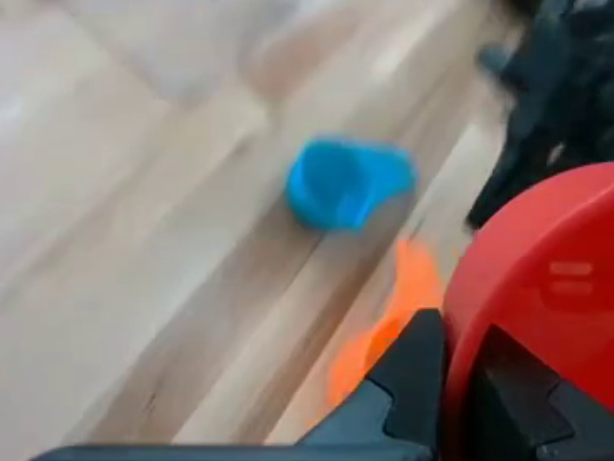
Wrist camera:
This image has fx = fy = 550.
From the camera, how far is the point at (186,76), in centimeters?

38.9cm

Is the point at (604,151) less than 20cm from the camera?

no

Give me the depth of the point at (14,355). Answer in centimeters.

29.2cm

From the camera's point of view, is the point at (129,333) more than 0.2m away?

yes

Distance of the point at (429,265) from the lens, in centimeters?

36.9cm

